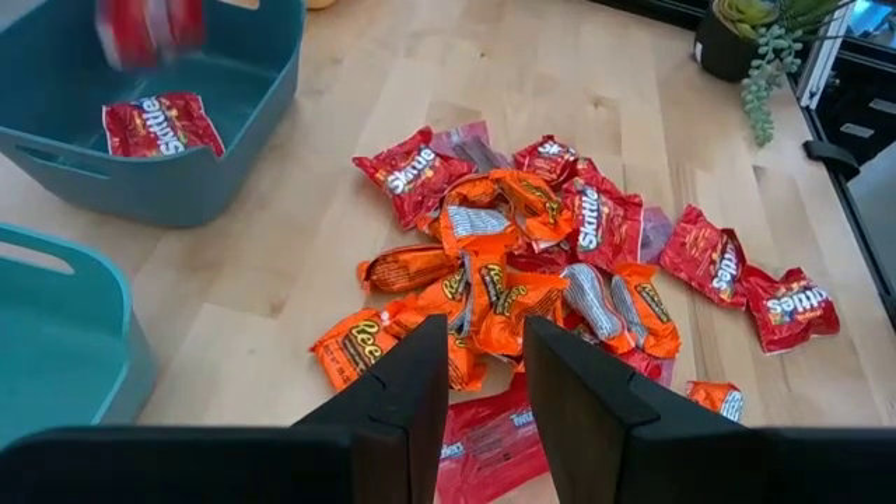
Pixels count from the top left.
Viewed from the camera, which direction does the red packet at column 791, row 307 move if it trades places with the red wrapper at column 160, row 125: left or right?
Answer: left
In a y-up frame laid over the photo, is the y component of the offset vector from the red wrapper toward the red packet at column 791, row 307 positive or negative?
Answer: negative
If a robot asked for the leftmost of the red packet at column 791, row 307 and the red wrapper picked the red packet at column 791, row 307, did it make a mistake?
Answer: yes
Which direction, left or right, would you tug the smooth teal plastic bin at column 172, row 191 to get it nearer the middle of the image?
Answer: right
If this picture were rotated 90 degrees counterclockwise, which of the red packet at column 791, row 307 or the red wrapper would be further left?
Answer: the red wrapper
